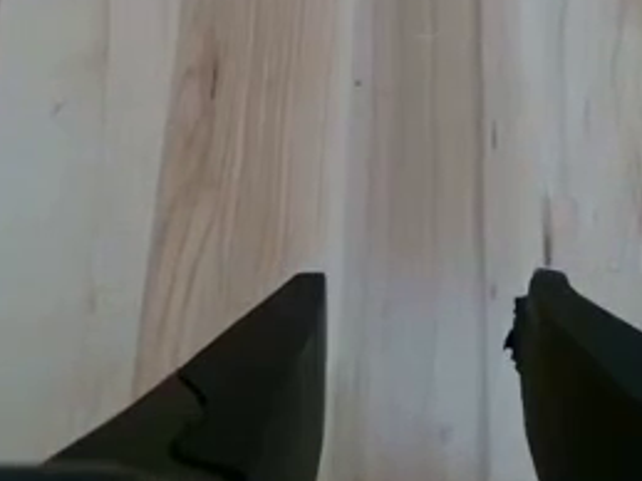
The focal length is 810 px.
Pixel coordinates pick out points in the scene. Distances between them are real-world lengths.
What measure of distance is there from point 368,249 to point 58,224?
70 millimetres

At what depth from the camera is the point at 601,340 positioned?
83 mm

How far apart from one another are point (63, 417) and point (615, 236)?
0.438 ft

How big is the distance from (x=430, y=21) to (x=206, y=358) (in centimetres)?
14.8

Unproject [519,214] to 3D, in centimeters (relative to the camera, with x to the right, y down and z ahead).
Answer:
(4.8, -0.7, 19.4)

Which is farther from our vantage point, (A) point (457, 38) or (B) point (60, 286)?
(A) point (457, 38)

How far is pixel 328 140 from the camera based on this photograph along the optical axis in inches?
7.61

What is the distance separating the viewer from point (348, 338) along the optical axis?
0.182 metres

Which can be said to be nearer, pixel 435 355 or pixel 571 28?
pixel 435 355

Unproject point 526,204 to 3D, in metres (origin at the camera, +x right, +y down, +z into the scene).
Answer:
(0.050, -0.009, 0.195)

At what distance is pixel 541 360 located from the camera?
9.5 cm

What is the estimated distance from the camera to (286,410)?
0.076m

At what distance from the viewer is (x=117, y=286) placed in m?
0.180

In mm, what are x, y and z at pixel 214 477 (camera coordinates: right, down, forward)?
(-8, 17, 59)

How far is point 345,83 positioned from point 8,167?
0.082 meters

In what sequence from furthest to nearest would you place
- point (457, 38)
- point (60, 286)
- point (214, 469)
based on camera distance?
point (457, 38), point (60, 286), point (214, 469)

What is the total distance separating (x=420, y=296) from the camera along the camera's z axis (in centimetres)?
18.7

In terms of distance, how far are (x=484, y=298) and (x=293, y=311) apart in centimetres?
10.4

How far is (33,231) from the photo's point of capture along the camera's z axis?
0.181m

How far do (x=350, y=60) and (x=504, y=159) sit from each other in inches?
1.79

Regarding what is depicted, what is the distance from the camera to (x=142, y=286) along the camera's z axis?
0.180 m

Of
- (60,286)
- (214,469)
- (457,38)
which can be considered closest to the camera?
(214,469)
